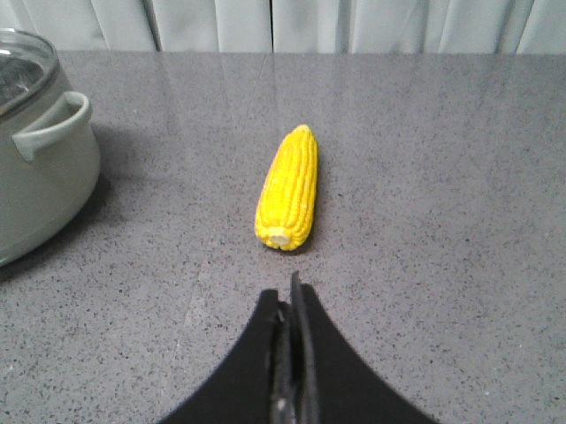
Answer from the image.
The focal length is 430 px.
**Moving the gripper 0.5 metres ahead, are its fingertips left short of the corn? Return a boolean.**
false

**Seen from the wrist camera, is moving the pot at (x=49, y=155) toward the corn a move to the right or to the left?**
right

